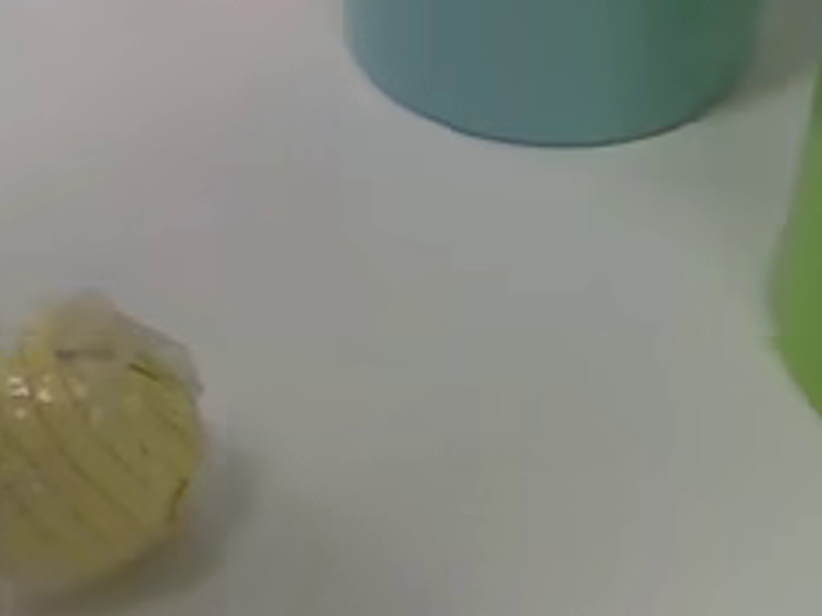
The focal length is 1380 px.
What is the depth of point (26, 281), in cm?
41.6
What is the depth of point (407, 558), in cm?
34.7
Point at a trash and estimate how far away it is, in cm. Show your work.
Position in the image: (64, 453)
Edges: (26, 323), (104, 585)
Apparent span = √((104 − 26)² + (585 − 323)²) = 273 px
Actual span ≈ 6.5 cm
Distance from the camera = focal length × actual span ÷ apparent span = 1380 × 6.5 ÷ 273 = 32.9 cm
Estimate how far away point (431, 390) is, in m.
0.386
